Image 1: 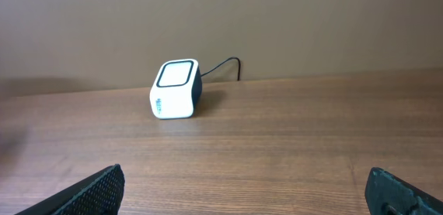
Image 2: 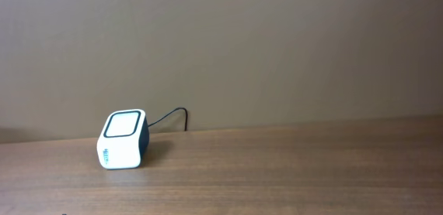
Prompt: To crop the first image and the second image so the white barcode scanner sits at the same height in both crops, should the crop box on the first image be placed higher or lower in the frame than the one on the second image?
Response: higher

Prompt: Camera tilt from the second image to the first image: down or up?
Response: down

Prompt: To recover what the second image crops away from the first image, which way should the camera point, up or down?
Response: down

